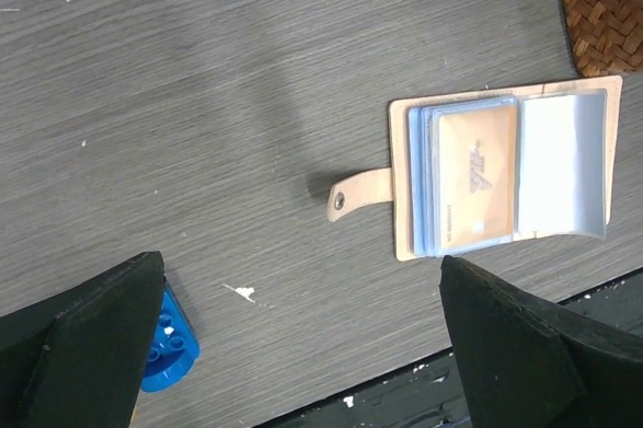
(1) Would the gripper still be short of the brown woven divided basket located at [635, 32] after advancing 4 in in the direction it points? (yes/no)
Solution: yes
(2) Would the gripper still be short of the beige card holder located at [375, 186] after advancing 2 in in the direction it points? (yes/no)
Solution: yes
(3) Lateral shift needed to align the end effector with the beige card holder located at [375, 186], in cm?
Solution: 4.5 cm right
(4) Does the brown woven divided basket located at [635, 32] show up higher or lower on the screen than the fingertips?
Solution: higher
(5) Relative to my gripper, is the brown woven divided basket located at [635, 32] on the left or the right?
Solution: right
